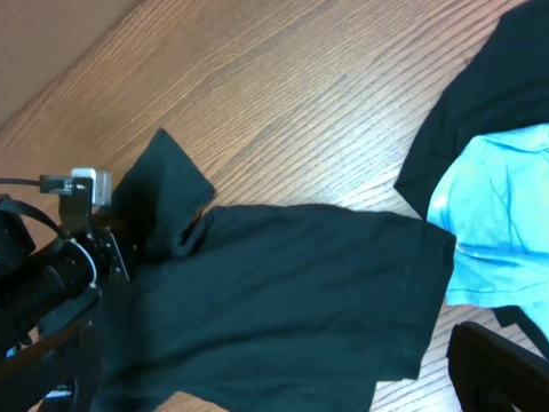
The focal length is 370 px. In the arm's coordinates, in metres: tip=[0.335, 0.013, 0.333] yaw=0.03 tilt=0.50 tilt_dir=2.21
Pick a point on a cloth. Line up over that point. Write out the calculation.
Cloth: at (538, 198)
Where the gripper would land: (366, 229)
Error right in the image: about 0.162 m
Error up in the image: about 0.036 m
Image right, in the arm's axes = (cos(yaw), sin(yaw)) = (cos(0.03), sin(0.03)) = (1.000, 0.030)
Image up, in the arm's axes = (-sin(yaw), cos(yaw)) = (-0.030, 1.000)
Move = error right * image right + error up * image up = 0.162 * (1.000, 0.030) + 0.036 * (-0.030, 1.000) = (0.161, 0.041) m
Goal = tip + move = (0.335, 0.013) + (0.161, 0.041) = (0.496, 0.054) m
Distance to move = sqrt(0.161^2 + 0.041^2) = 0.166 m
Lined up already (within 0.02 m)? 0.166 >= 0.02, so no
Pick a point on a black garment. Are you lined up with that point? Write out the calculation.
Black garment: at (273, 313)
Where the gripper would land: (366, 229)
Error right in the image: about -0.110 m
Error up in the image: about -0.106 m
Image right, in the arm's axes = (cos(yaw), sin(yaw)) = (cos(0.03), sin(0.03)) = (1.000, 0.030)
Image up, in the arm's axes = (-sin(yaw), cos(yaw)) = (-0.030, 1.000)
Move = error right * image right + error up * image up = -0.110 * (1.000, 0.030) + (-0.106) * (-0.030, 1.000) = (-0.107, -0.109) m
Goal = tip + move = (0.335, 0.013) + (-0.107, -0.109) = (0.228, -0.096) m
Distance to move = sqrt((-0.107)^2 + (-0.109)^2) = 0.153 m
Lined up (within 0.02 m)? 0.153 >= 0.02, so no
